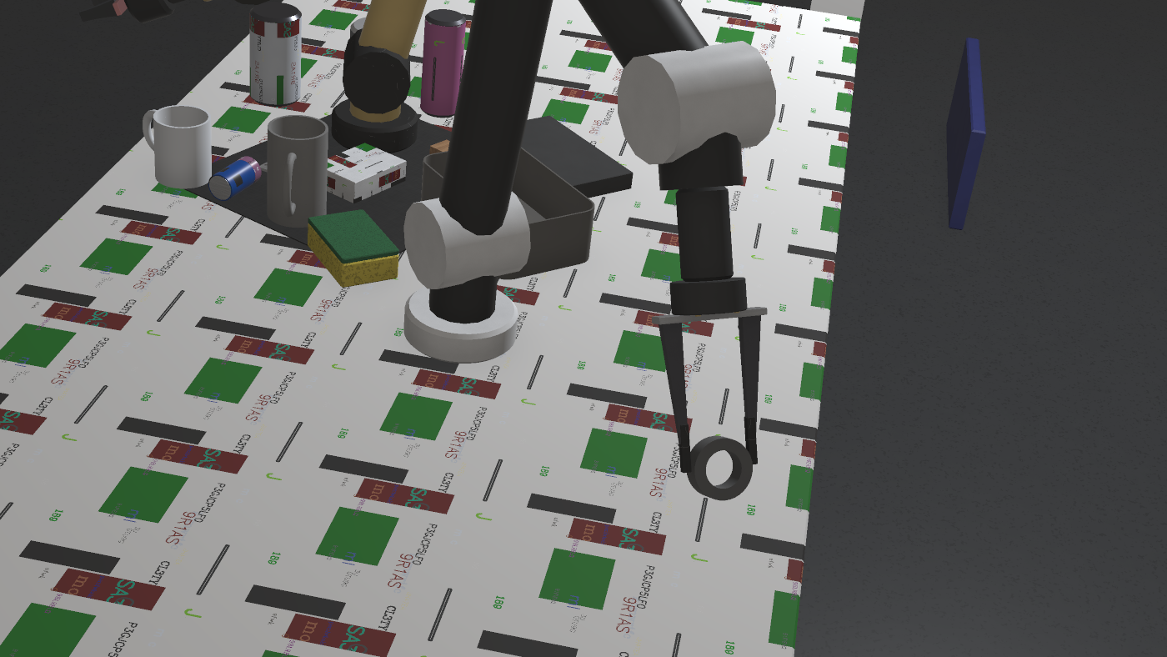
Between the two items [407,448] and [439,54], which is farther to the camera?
[439,54]

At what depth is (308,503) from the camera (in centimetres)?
148.0

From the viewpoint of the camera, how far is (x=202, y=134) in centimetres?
194.6

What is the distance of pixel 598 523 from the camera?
1.497m

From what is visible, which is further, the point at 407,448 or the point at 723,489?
the point at 407,448

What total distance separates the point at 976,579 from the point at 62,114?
2428 millimetres

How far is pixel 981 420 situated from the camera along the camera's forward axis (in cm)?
323.4

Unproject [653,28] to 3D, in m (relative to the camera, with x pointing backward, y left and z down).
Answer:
(-1.355, -0.056, -0.242)

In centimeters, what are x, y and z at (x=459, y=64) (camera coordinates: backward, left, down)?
(-218.8, 16.2, -34.4)

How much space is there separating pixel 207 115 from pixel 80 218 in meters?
0.196

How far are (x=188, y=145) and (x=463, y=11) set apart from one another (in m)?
0.735

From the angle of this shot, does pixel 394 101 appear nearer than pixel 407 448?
No

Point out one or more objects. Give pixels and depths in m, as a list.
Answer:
- battery [234, 178]: 1.942 m

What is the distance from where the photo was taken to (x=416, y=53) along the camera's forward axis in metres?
2.400

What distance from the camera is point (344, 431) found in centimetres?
158.0

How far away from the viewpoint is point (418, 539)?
1.453m

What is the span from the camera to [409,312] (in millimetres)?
1713

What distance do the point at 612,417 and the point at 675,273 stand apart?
0.316m
